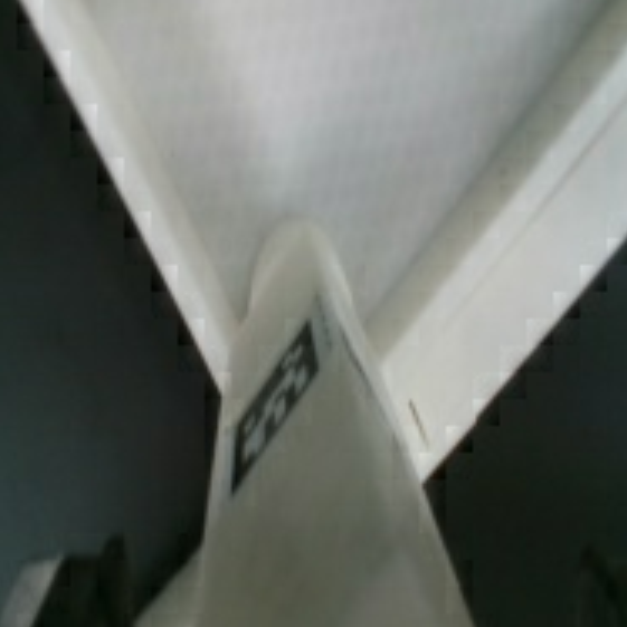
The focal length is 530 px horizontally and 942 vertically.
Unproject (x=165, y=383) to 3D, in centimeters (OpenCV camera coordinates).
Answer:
(-5.2, 1.4, 18.7)

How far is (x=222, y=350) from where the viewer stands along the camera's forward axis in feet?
0.517

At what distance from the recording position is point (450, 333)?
164 mm

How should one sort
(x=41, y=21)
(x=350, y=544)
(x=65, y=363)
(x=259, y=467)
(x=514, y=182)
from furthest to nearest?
(x=65, y=363) → (x=514, y=182) → (x=41, y=21) → (x=259, y=467) → (x=350, y=544)

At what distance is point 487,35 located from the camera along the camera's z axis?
0.177 m

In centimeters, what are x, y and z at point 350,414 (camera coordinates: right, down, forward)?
(0.6, 0.8, 7.9)

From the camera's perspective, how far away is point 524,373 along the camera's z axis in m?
0.198

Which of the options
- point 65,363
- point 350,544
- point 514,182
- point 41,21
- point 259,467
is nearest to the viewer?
point 350,544

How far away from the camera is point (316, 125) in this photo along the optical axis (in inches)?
6.98

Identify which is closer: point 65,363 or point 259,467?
point 259,467

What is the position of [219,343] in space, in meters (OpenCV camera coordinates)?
(-0.028, 0.005, 0.157)

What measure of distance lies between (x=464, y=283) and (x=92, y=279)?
122mm

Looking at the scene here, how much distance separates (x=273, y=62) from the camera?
17.3cm

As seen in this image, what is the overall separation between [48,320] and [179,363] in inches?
1.72

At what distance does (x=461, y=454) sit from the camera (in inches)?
7.92

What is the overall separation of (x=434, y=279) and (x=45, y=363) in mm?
132

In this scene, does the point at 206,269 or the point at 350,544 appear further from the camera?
the point at 206,269

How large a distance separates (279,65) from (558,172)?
0.290 feet

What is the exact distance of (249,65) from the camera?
0.566 feet

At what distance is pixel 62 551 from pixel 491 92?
0.177 m

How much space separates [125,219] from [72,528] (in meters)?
0.067

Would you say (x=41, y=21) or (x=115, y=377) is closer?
(x=41, y=21)

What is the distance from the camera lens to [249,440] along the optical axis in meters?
0.098
